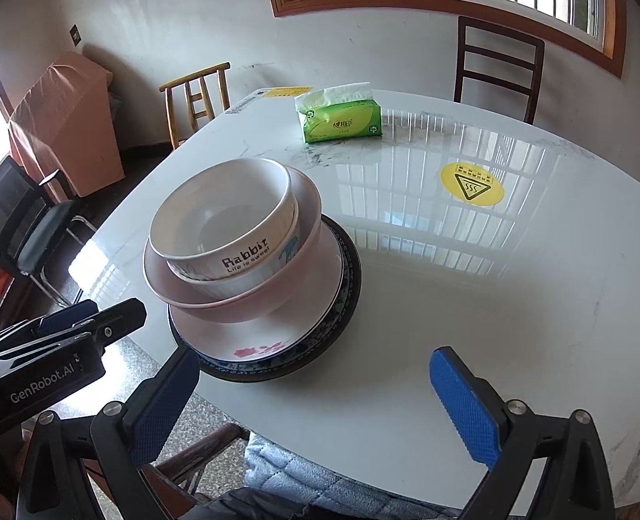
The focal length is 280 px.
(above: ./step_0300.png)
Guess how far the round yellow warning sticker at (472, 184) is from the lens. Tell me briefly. Maybe 346 millimetres.
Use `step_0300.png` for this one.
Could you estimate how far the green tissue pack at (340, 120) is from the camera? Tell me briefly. Roughly 419 millimetres from the viewpoint.
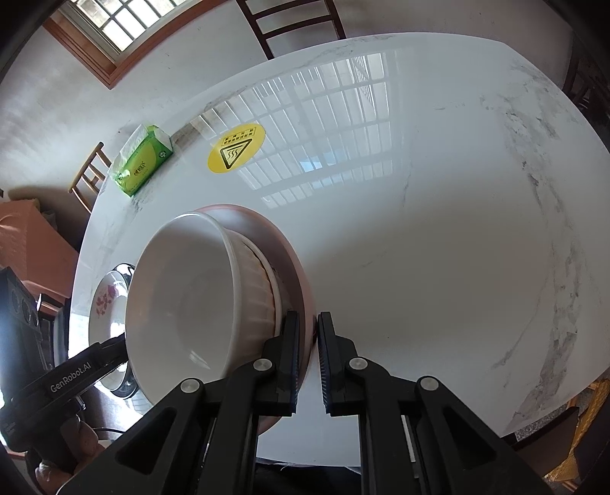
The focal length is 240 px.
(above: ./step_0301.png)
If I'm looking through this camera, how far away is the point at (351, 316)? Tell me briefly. Maybe 174 millimetres.
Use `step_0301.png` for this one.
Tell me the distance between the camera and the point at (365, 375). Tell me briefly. Roughly 71 millimetres.
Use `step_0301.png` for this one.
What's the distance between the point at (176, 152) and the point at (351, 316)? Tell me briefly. Best guess: 418 millimetres.
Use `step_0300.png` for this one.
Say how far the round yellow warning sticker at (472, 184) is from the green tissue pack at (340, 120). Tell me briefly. Somewhere around 231 millimetres.
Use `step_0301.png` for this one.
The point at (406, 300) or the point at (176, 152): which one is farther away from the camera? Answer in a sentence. It would be the point at (176, 152).
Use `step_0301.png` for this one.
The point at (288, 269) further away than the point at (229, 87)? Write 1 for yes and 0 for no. 0
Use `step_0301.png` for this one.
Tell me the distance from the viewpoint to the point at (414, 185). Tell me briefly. Roughly 193 millimetres from the viewpoint.
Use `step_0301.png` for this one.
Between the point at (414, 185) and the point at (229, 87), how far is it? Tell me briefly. Roughly 463 millimetres.
